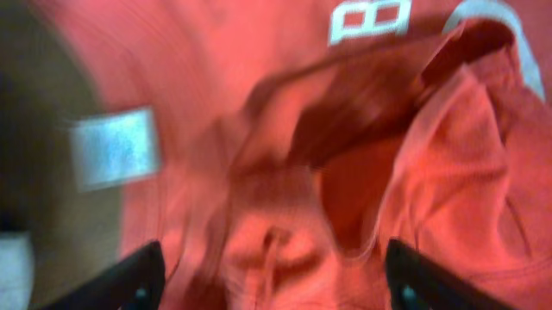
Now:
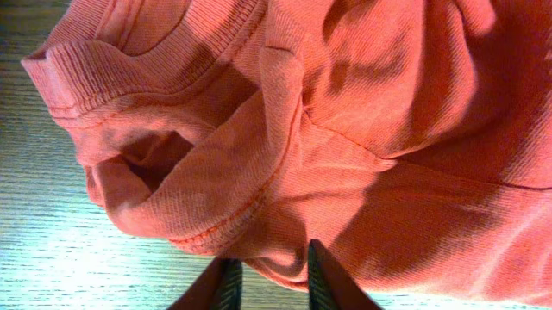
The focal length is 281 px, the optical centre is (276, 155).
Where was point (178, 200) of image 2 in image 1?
out of view
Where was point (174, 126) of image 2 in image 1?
out of view
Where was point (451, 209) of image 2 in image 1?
out of view
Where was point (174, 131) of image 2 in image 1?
out of view
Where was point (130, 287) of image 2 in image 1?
out of view
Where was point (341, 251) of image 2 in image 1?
out of view
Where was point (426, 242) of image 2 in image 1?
out of view
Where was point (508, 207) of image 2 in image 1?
out of view
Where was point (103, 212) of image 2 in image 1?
out of view
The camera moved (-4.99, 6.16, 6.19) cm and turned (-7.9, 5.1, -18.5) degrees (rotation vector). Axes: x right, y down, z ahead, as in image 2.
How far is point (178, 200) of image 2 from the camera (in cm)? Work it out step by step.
Match in image 1: out of view, so can't triangulate
Estimated depth ≈ 7.7 cm
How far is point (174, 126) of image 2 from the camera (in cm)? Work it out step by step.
Match in image 1: out of view, so can't triangulate
Estimated depth ≈ 8.9 cm
